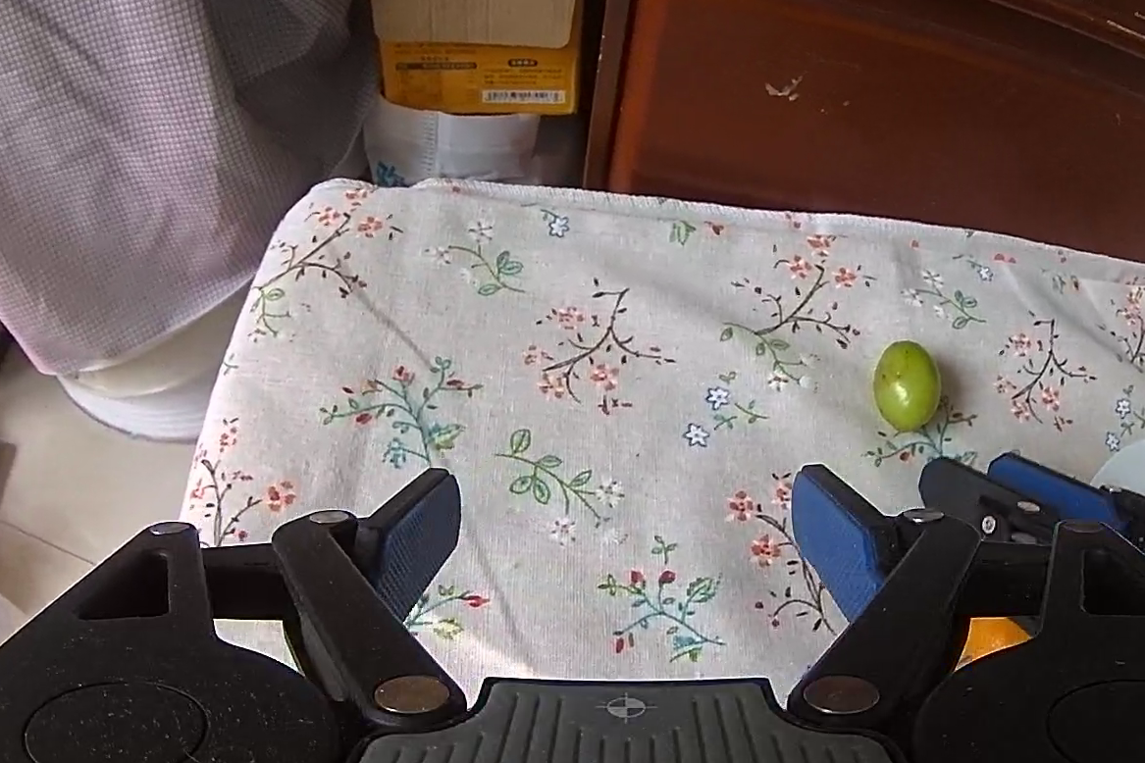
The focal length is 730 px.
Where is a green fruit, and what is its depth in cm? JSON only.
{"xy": [908, 386], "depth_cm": 26.4}
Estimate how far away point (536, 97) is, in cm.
45.9
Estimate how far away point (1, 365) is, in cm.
55.2
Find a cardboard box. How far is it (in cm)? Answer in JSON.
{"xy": [477, 19], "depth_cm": 39.3}
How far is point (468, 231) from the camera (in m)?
0.296
